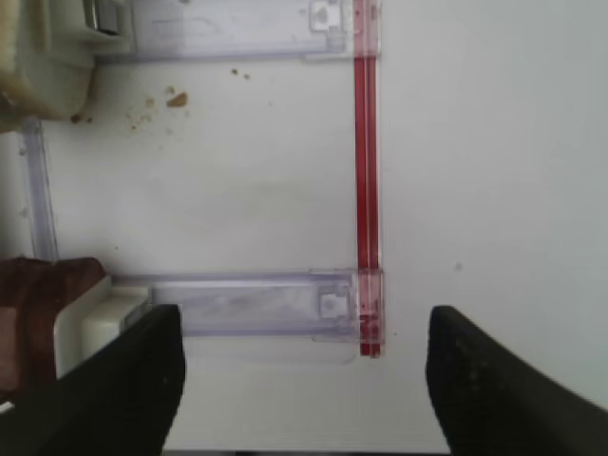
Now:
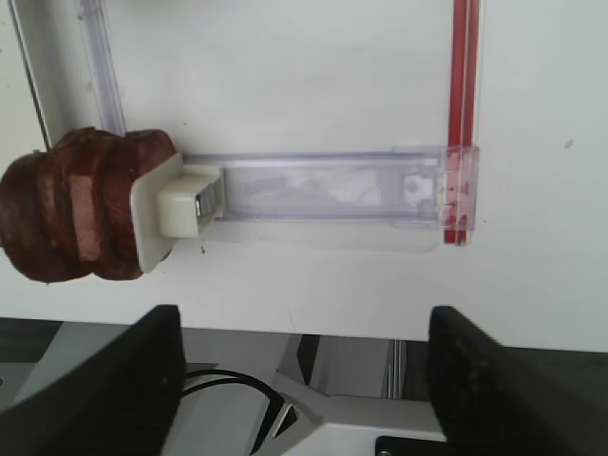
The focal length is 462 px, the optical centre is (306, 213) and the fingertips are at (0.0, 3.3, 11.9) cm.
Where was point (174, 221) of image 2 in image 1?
[97, 347]
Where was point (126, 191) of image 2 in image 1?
[50, 321]
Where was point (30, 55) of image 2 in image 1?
out of view
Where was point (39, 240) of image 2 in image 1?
out of view
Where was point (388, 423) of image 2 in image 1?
out of view
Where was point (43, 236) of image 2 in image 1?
out of view
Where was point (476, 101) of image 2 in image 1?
[379, 230]
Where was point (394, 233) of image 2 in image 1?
[314, 347]
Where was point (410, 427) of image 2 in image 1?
out of view
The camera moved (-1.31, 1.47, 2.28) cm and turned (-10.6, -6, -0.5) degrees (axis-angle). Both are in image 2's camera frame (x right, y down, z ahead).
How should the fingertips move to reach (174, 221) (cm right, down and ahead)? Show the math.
Same point in image 1: (97, 347)
Lens distortion: small
With the camera's turn undone = (97, 347) rotated by (10.6, 6, 0.5) degrees = (158, 253)
Parallax in y = 253 − 221 = 32 px
Pixels from centre = 253 − 213 = 40 px
Depth = (focal length × move down − pixels from centre × move ahead) / parallax = (462 × 1.47 − 40 × 2.28) / 32 = (679.14 − 91.2) / 32 = 587.94 / 32 = 18.4 cm
Right of the camera = (x − centre x) × depth / focal length = (174 − 306) × 18.4 / 462 = -5.3 cm
Down from the camera = (y − centre y) × depth / focal length = (221 − 213) × 18.4 / 462 = 0.3 cm
From the fingertips = (right, down, depth) − fingertips = (-5.3, 0.3, 18.4) − (0.0, 3.3, 11.9) = (-5.3, -3.0, 6.5) cm
Is that point where the fingertips would close? no
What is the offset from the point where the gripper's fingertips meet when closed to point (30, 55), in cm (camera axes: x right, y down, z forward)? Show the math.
Same point in image 1: out of view, so can't triangulate
Estimated depth ≈ 20.5 cm
Right of the camera ≈ -12.1 cm
Down from the camera ≈ -6.9 cm
From the fingertips = (right, down, depth) − fingertips = (-12.1, -6.9, 20.5) − (0.0, 3.3, 11.9) = (-12.1, -10.2, 8.6) cm
Is that point where the fingertips would close? no
